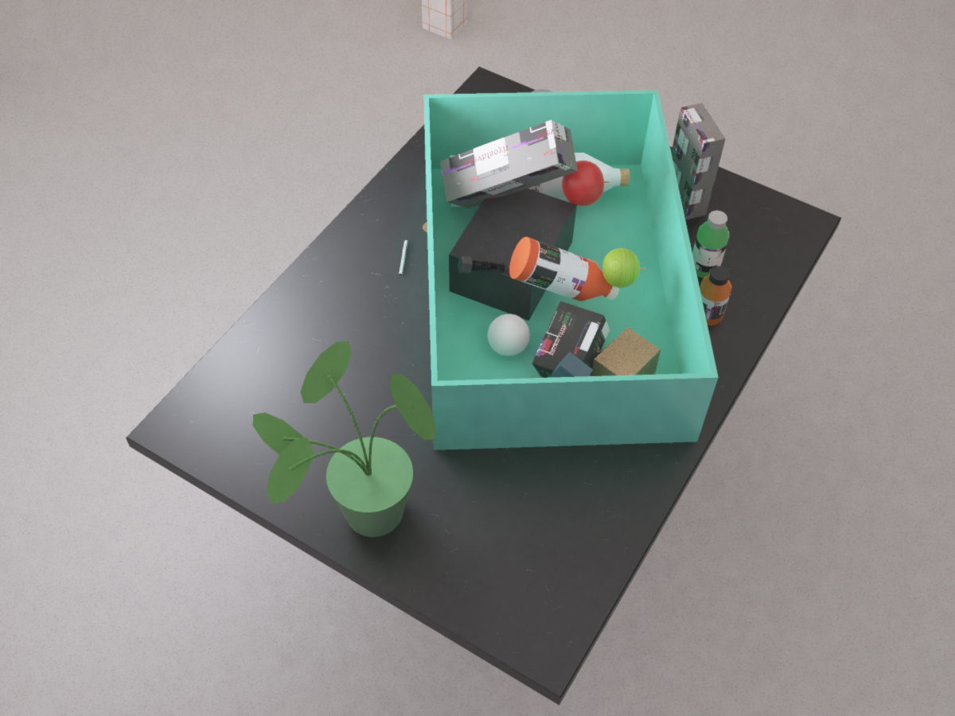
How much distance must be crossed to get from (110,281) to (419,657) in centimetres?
122.0

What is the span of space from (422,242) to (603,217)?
1.057 ft

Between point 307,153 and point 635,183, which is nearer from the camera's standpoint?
point 635,183

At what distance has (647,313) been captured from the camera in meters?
1.847

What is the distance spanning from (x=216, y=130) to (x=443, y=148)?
4.113ft

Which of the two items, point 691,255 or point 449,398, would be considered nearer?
point 449,398

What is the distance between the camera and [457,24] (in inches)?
128.40

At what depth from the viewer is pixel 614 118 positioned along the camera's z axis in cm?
195.7

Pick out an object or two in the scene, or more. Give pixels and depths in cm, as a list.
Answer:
- bottle (559, 271): 172.1 cm
- box (696, 157): 186.7 cm

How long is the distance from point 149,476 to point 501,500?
1.065 metres

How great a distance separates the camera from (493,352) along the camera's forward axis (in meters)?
1.796

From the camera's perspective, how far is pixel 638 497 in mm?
1648

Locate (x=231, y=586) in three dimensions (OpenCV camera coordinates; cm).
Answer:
(-49.6, 46.1, 226.2)

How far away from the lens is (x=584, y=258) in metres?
1.754

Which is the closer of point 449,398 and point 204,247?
point 449,398

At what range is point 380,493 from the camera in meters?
1.524

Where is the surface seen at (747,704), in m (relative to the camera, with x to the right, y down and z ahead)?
(0.514, 0.659, 2.136)

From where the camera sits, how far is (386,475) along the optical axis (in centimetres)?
154.1
